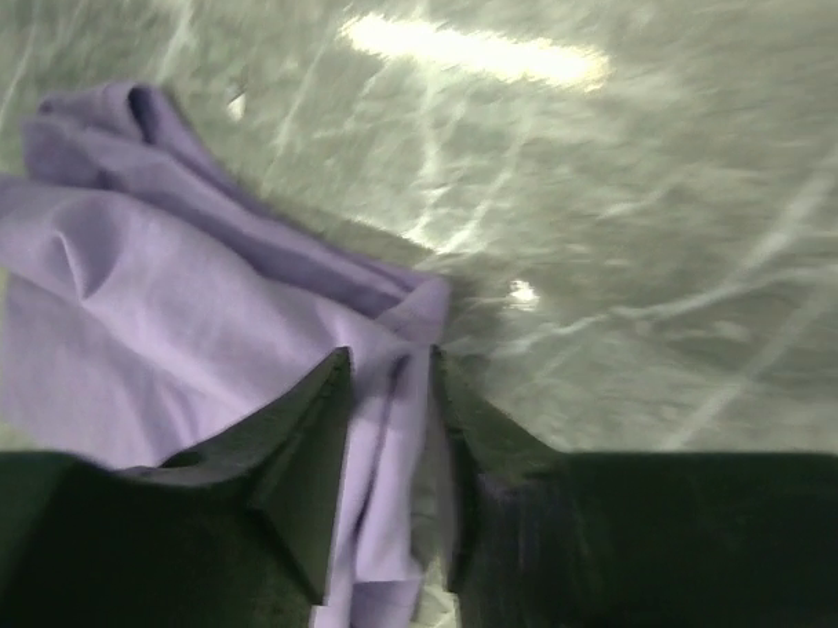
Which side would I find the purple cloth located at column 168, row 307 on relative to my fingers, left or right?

Left, as far as I can tell.

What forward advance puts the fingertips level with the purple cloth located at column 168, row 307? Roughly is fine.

Approximately 5 centimeters.

